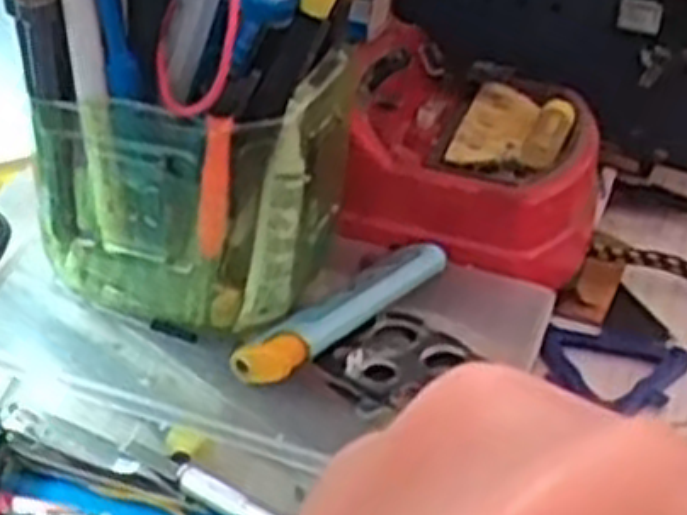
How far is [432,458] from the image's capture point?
12.1 centimetres

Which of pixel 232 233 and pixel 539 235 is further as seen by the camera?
pixel 539 235

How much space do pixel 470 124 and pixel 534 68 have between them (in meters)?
0.058

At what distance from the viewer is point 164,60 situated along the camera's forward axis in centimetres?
33.7

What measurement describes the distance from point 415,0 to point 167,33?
172 mm

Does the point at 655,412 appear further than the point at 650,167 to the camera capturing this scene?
No

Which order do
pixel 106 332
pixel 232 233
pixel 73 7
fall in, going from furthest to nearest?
pixel 106 332 > pixel 232 233 > pixel 73 7

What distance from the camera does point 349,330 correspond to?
0.377 m

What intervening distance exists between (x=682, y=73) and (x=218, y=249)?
20.9 cm

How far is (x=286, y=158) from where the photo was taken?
0.353m

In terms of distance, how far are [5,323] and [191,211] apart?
0.110m

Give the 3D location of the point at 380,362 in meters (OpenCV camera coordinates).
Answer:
(0.011, 0.031, 0.373)

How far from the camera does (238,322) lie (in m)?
0.377

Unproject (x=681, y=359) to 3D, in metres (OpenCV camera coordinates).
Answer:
(0.114, 0.034, 0.439)

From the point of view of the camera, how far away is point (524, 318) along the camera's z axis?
16.93 inches

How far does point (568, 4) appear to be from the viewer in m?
0.485

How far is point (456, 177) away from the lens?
41.9 cm

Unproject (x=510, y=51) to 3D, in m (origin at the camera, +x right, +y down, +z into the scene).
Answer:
(0.065, -0.081, 0.492)

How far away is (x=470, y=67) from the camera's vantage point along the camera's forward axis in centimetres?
49.1

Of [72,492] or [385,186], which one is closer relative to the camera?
[72,492]

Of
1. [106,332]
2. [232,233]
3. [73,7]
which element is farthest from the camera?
[106,332]

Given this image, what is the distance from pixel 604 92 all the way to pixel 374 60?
93 millimetres

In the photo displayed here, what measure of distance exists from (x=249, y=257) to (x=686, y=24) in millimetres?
193
